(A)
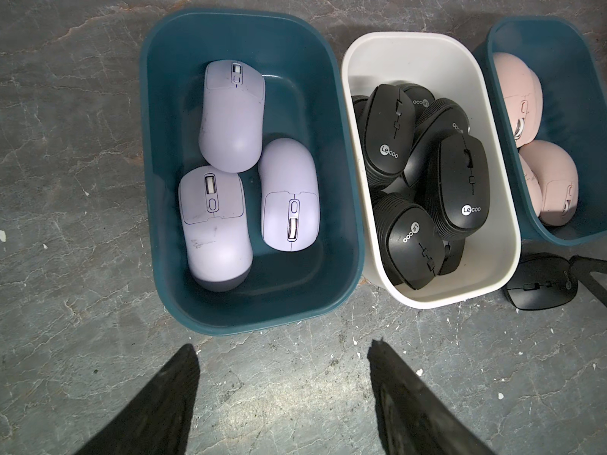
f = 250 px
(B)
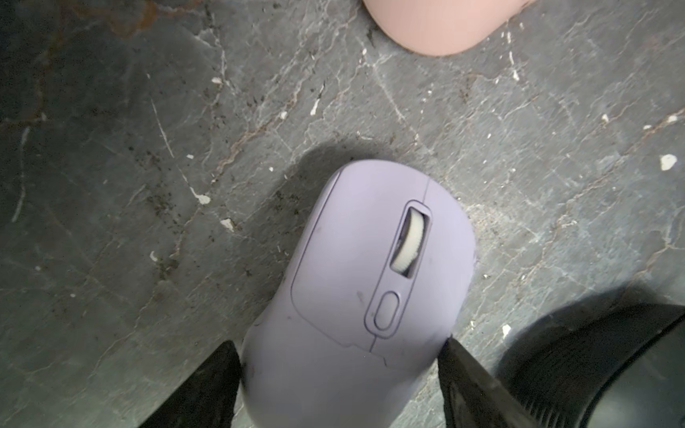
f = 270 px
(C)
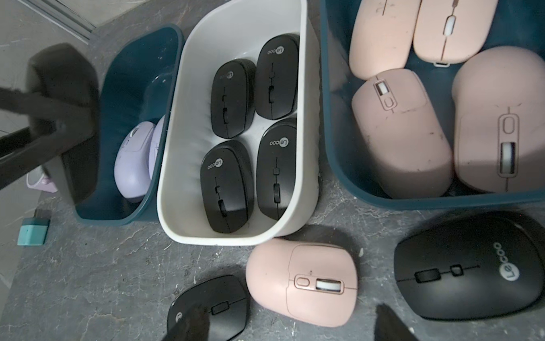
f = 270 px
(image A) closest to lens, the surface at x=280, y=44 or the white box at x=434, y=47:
surface at x=280, y=44
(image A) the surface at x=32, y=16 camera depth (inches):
9
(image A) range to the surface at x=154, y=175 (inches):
7
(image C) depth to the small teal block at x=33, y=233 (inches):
20
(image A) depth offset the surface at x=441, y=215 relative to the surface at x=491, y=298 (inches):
-3
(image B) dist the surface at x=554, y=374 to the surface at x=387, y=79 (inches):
5
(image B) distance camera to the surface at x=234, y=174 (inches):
4
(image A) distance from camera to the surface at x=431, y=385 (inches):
12
